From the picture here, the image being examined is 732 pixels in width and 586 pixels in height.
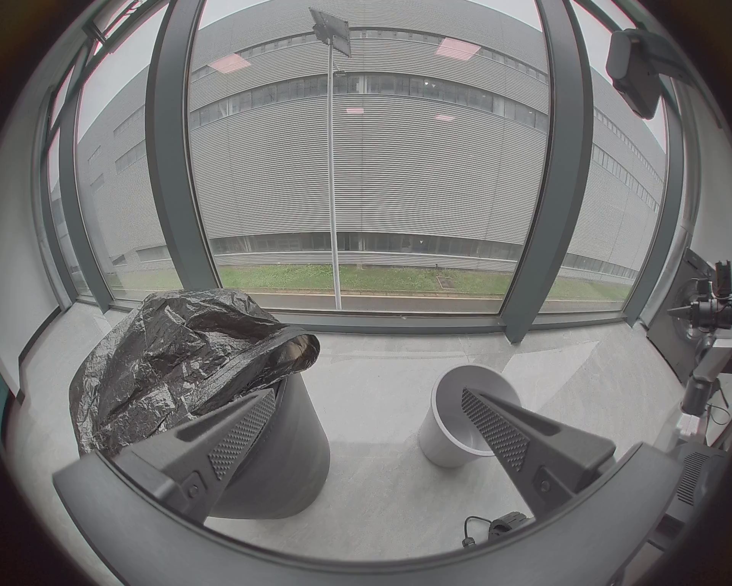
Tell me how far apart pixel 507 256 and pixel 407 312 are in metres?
0.51

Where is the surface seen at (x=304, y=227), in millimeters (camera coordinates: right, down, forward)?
(-227, -243, 687)

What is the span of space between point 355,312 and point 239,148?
796 mm

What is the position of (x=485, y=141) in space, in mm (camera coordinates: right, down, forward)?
(410, -526, 511)

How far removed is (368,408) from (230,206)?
87.0 centimetres

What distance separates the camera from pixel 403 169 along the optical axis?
581 millimetres

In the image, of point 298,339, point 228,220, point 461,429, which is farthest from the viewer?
point 228,220

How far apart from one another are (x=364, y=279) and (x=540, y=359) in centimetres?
86.7

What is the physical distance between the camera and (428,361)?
2.381 ft

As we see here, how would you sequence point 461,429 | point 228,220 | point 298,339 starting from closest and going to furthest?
point 298,339 < point 461,429 < point 228,220

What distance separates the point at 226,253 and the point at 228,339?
74.1 centimetres

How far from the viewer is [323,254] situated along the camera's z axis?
0.74 m

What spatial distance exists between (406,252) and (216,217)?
0.77m

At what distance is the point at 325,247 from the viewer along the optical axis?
2.394 ft

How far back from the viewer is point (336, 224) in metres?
0.68

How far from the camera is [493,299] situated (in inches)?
33.63

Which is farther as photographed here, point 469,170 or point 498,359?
point 498,359

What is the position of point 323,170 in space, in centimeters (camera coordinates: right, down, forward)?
(-14.4, -40.9, 58.0)

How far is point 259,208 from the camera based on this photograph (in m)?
0.64

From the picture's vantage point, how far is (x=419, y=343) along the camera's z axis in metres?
0.80

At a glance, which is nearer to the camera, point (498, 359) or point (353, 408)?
point (353, 408)

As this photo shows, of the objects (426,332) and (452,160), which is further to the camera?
(426,332)

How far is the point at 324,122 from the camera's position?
49.3 cm
